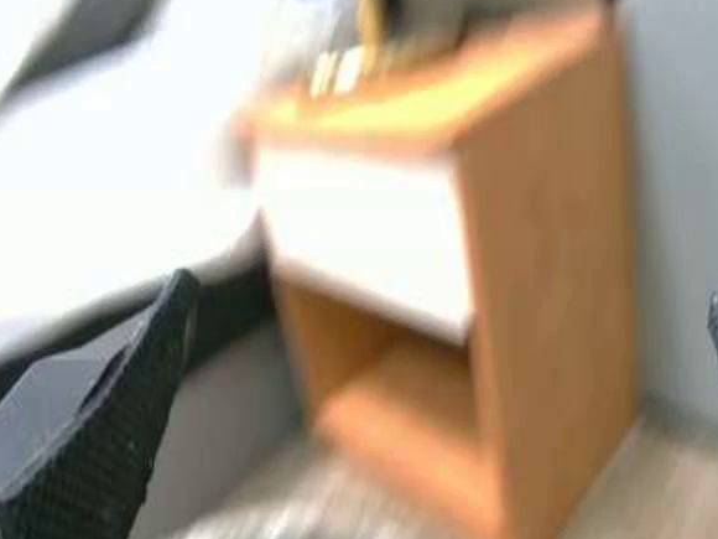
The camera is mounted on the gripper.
What's the camera depth reading for pixel (79, 314)? No need to be exact. Write numbers in words. Answer: Thirty inches
Of the two, pixel (691, 297) and pixel (331, 398), which one is farther back? Answer: Pixel (331, 398)
Taking depth into account, what's the distance between pixel (691, 297) and pixel (45, 252)? No need to be exact. Write numbers in words. Answer: Thirty-one inches
Which object lies further away from the lens, pixel (539, 271) or pixel (641, 157)? Answer: Pixel (641, 157)
